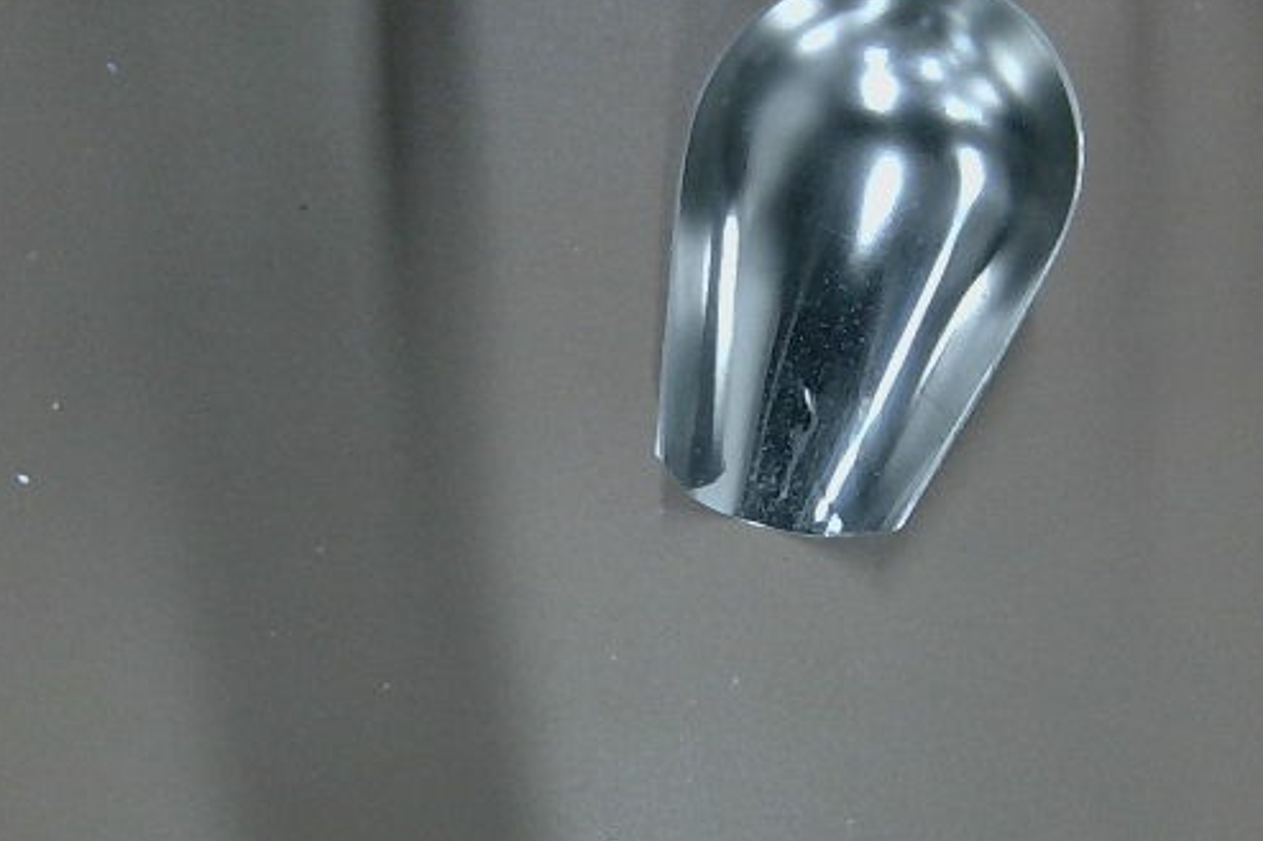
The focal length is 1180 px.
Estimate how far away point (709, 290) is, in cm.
31.5
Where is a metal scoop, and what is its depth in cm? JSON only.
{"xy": [870, 320], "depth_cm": 30.8}
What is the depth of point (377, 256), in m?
0.33
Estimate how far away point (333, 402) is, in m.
0.34
